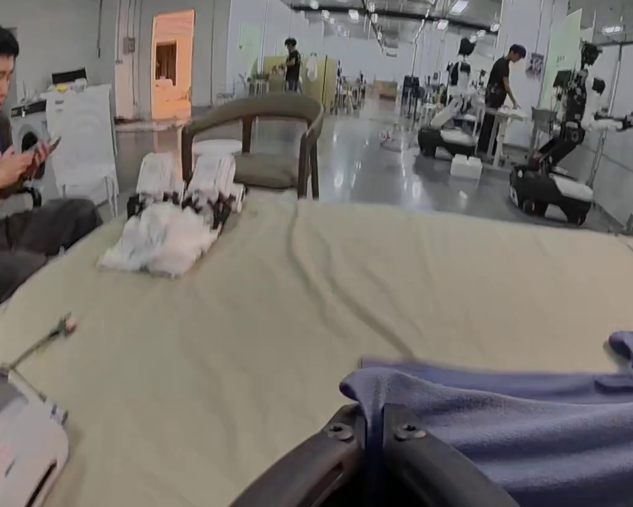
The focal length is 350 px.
Q: Straight-line distance, the spot at <445, 488> to the spot at <472, 71> in m? Number only.
A: 4.64
Q: 2 metres — is the spot at <511, 4> closer than that to the camera? Yes or no?
A: no
Q: Does the spot at <536, 165> or the spot at <123, 27> sit farther from the camera?
A: spot at <123, 27>
Q: From the camera's point of view, is the spot at <176, 407> more than 0.24 metres away? Yes or no?
A: yes
Q: Tell me the distance from the viewpoint to the spot at <472, 71>. (in m) Number only.
A: 3.62
Q: Where along the depth axis is the spot at <445, 488>, counting from the camera in m? Number only.
A: 0.06
Q: How far does the spot at <132, 37> lie from the point of view of this shot in m? Number only.
A: 5.84
